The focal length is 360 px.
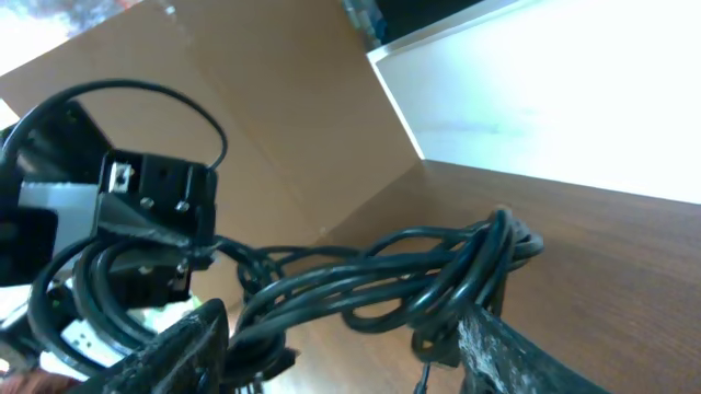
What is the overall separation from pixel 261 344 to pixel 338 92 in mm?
1004

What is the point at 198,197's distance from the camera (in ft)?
0.81

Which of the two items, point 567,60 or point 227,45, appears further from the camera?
point 227,45

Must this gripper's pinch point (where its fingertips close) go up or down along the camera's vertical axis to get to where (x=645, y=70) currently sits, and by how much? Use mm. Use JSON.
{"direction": "up", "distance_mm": 207}

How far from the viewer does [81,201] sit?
8.24 inches

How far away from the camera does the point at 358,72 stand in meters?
1.10

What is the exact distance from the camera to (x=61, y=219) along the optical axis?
20.2 cm

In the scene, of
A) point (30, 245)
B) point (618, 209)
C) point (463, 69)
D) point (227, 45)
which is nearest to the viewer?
point (30, 245)

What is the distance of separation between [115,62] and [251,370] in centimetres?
96.0

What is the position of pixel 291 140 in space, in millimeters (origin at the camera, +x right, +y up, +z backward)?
(-165, 162, -1053)

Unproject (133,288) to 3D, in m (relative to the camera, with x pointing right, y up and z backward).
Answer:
(-0.142, -0.062, -0.234)

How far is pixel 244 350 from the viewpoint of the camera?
0.15 metres

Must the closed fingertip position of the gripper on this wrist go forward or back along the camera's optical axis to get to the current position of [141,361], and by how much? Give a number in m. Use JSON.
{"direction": "back", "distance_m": 0.032}

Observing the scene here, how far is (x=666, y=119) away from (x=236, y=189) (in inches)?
36.89

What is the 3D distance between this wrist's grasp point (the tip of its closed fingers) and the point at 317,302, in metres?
0.06

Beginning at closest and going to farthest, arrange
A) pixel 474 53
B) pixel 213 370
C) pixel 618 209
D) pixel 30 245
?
pixel 213 370, pixel 30 245, pixel 618 209, pixel 474 53

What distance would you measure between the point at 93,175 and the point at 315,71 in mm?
853

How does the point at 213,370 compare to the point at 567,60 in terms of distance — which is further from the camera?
the point at 567,60

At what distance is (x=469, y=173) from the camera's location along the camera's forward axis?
3.220ft

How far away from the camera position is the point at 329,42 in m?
1.04

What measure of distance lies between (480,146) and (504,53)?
28.5cm

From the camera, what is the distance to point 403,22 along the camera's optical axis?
3.423 ft

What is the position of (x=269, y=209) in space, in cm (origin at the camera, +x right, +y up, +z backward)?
(-23.3, -4.2, -106.8)

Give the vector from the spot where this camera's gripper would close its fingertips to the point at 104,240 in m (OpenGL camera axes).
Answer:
(-0.139, 0.009, -0.106)

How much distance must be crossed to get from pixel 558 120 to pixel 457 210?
0.30m

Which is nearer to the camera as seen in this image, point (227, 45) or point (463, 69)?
point (463, 69)

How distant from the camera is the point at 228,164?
39.31 inches
